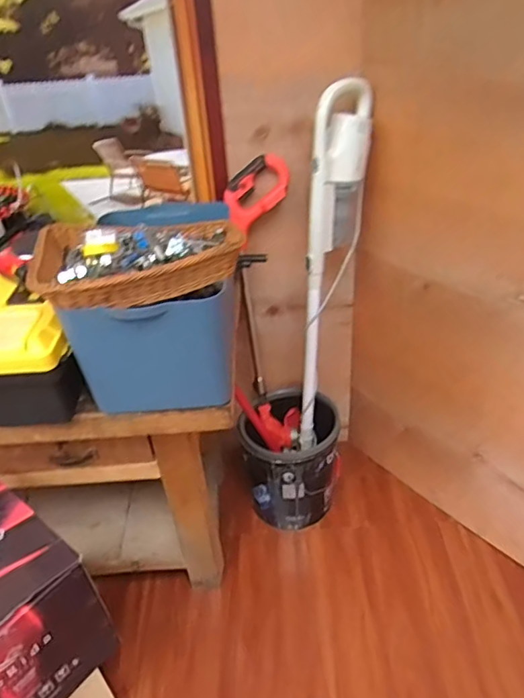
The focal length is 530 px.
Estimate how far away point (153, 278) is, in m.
0.881
